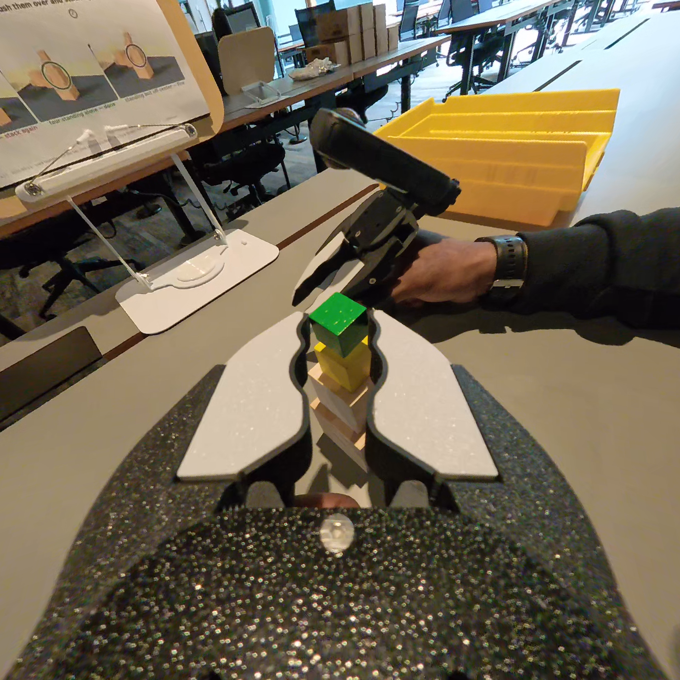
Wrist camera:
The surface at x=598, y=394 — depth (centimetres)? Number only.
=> 23.0
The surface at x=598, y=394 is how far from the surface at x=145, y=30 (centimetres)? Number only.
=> 60.4
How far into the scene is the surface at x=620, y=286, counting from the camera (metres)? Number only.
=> 0.234
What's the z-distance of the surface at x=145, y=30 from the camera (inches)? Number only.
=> 13.1
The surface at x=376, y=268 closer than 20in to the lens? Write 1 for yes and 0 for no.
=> 1
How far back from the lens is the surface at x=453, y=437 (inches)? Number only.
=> 2.8
